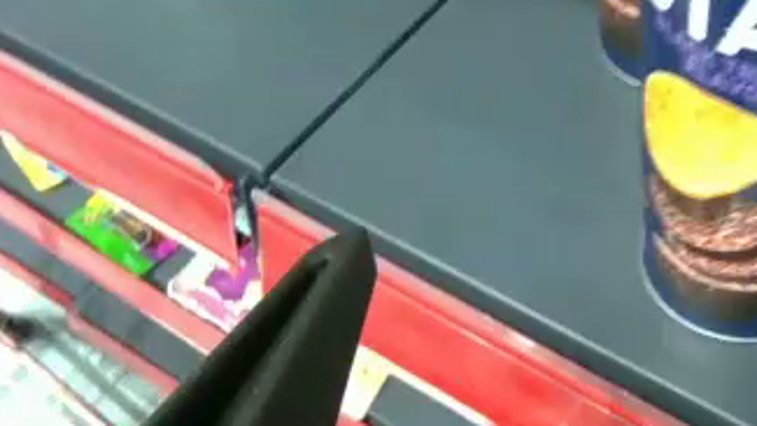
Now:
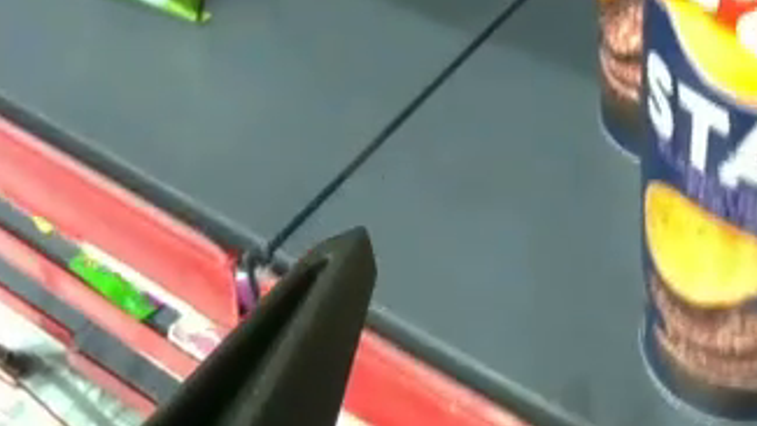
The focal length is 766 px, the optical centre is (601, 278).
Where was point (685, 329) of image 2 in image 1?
[686, 232]
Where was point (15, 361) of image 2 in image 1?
[16, 326]
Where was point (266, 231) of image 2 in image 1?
[263, 155]
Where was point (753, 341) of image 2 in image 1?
[754, 238]
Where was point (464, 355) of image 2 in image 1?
[466, 274]
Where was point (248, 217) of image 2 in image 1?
[244, 142]
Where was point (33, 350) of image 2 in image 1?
[34, 315]
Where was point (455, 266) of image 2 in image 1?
[456, 189]
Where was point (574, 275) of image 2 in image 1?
[575, 197]
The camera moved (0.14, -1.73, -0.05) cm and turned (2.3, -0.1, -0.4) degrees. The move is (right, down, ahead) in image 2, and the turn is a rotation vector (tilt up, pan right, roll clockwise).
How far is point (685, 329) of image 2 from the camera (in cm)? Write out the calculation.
In image 1: (686, 232)
Lens distortion: small
Without the rotation = (686, 232) rotated by (-2.3, 0.1, 0.4) degrees = (687, 263)
Shift in y = 263 - 329 = -66 px
Pixels from centre = 263 - 278 = -15 px
Depth = (focal length * move down - pixels from centre * move ahead) / shift = (766 * (-1.73) - (-15) * (-0.05)) / (-66) = (-1325.18 - 0.75) / (-66) = -1325.93 / (-66) = 20.1 cm
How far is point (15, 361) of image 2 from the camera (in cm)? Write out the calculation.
In image 1: (16, 326)
Lens distortion: small
Without the rotation = (16, 326) rotated by (-2.3, 0.1, 0.4) degrees = (16, 353)
Shift in y = 353 - 361 = -8 px, too small to triangulate
Depth by eye ~ 124.5 cm
